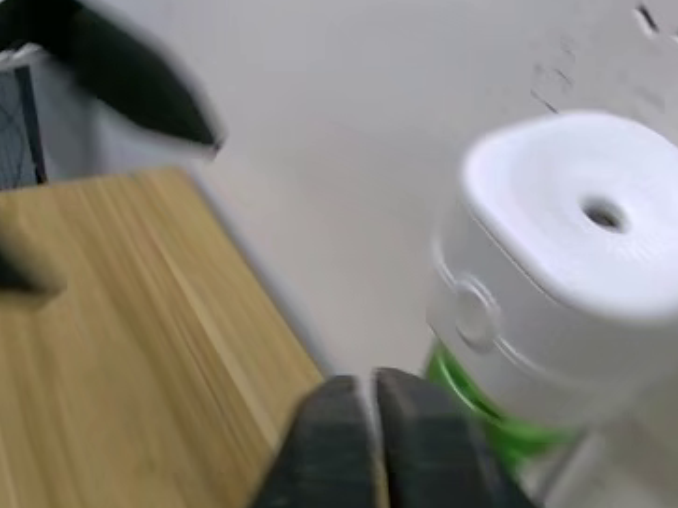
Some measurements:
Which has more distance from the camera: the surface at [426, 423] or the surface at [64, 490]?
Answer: the surface at [64, 490]
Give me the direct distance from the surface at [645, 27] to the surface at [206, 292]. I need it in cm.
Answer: ~38.3 cm
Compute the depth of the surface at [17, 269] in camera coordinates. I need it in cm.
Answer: ~14.7 cm
